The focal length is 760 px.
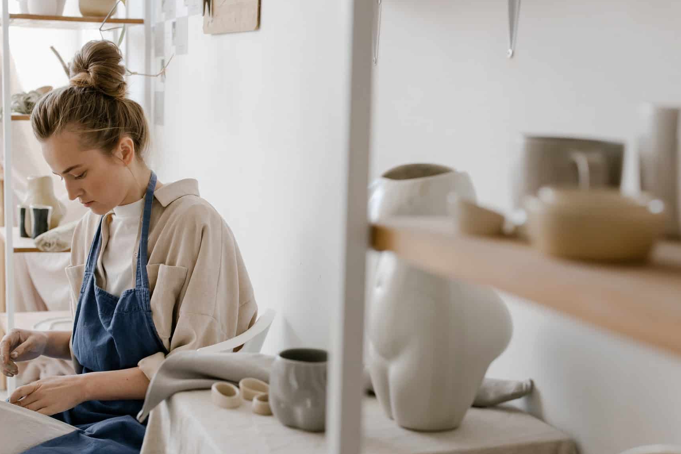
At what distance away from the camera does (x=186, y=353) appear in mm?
1121

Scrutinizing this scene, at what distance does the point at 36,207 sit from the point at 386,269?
212 cm

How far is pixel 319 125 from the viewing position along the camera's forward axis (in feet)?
5.57

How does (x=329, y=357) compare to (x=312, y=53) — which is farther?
(x=312, y=53)

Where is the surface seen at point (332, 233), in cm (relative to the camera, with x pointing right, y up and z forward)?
(-2, -1, 167)

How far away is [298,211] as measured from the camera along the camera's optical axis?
1.82 meters

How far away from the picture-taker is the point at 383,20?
1.41 m

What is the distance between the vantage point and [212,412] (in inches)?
40.3

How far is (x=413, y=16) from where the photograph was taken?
1325 mm

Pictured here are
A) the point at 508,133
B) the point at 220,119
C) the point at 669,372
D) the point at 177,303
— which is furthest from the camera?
the point at 220,119

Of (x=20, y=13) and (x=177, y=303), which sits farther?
(x=20, y=13)

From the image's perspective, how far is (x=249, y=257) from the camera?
2121 millimetres

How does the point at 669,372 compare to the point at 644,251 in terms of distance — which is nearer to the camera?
the point at 644,251

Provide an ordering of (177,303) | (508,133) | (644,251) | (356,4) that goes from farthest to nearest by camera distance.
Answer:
(177,303) → (508,133) → (356,4) → (644,251)

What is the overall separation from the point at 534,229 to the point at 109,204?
137 centimetres

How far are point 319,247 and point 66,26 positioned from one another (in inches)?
68.9

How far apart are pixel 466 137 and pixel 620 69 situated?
0.98ft

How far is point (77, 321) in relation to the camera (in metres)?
1.74

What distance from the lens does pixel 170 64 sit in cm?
272

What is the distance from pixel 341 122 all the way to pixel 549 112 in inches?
18.8

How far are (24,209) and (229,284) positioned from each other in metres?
1.47

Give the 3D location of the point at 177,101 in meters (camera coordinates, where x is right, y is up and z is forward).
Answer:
(-0.57, 0.44, 2.66)

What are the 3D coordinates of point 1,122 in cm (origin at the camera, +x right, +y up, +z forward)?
(-141, 44, 313)
